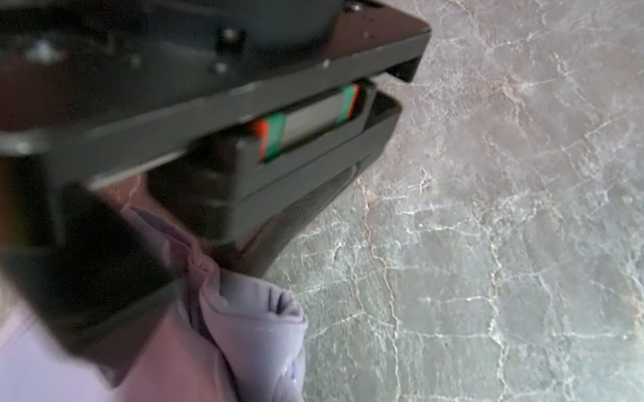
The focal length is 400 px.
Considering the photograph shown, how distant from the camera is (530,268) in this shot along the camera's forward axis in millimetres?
144

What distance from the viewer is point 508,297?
5.60 inches

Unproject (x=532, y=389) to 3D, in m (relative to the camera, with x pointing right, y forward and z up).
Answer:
(0.063, 0.131, -0.055)

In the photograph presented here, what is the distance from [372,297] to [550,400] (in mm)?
60

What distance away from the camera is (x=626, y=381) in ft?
0.417

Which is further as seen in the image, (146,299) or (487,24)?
(487,24)

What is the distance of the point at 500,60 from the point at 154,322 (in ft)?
0.535

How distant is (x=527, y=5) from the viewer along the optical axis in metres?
0.181

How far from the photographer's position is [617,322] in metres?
0.133

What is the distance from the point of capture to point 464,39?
18.2cm

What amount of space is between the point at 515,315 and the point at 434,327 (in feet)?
0.083

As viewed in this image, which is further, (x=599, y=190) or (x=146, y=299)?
(x=599, y=190)

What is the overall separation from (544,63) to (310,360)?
139mm

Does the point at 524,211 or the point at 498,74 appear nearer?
the point at 524,211

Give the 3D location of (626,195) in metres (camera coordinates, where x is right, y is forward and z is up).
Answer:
(0.097, 0.146, 0.001)

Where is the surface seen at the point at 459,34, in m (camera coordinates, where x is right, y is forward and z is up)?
(0.056, 0.184, 0.065)

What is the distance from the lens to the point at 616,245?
14.1 centimetres

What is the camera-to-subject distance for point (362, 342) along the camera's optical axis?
0.147m

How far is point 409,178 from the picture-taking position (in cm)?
16.6

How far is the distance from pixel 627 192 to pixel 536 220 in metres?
0.027

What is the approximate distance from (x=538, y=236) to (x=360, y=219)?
0.197 feet

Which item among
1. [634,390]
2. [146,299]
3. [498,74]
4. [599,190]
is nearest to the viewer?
[146,299]

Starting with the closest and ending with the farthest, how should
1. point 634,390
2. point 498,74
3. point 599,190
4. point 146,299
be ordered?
point 146,299
point 634,390
point 599,190
point 498,74
